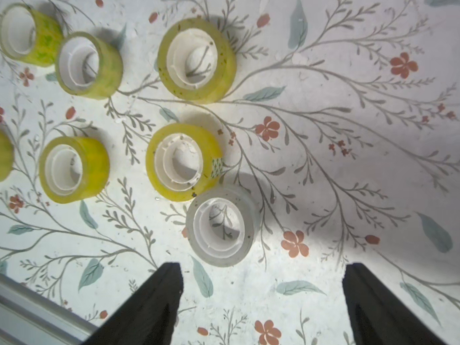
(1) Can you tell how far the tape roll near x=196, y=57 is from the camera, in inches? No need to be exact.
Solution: Around 6 inches.
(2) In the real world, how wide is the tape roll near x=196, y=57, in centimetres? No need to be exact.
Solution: It measures about 5 centimetres.
